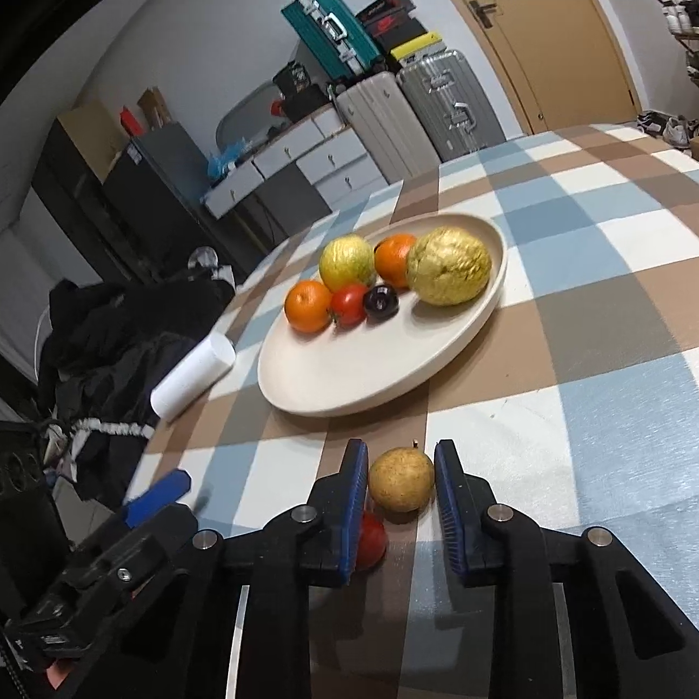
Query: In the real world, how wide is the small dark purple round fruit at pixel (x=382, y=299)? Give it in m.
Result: 0.027 meters
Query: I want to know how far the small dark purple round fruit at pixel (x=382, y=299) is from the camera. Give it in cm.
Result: 24.5 centimeters
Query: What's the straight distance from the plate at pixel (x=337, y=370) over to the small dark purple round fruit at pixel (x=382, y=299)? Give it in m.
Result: 0.063 meters
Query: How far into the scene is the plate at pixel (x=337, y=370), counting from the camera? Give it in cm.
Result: 24.5 centimeters
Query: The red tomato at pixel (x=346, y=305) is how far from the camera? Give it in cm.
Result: 26.0 centimeters
